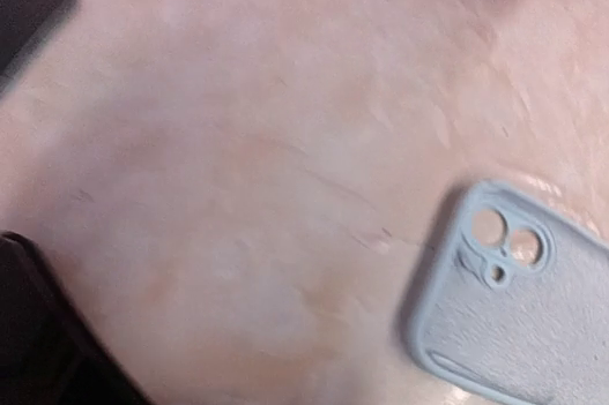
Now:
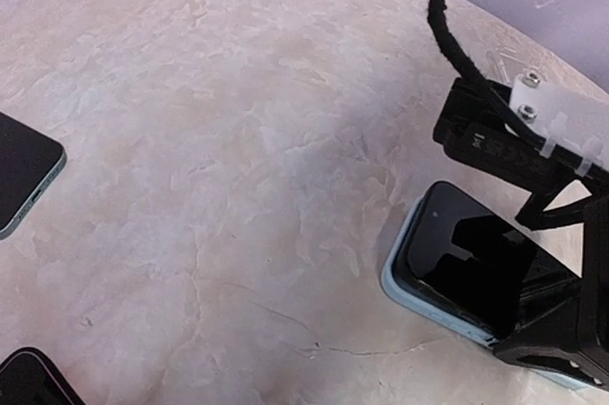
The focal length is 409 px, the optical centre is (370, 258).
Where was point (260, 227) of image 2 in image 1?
[321, 73]
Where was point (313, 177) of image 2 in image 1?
[394, 19]
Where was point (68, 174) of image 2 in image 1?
[82, 18]
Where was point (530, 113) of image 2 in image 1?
out of view
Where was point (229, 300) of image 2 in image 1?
[271, 164]
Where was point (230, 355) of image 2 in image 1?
[267, 240]
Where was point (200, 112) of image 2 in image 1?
out of view
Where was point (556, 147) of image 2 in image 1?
out of view
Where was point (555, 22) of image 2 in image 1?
out of view
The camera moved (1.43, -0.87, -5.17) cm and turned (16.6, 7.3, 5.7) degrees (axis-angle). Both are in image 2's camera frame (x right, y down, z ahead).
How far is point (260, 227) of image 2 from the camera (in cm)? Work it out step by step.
Match in image 1: (321, 73)
Lens distortion: too large to triangulate
Depth ≈ 21.5 cm
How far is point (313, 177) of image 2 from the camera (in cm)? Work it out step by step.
Match in image 1: (394, 19)
Lens distortion: too large to triangulate
Depth ≈ 24.2 cm
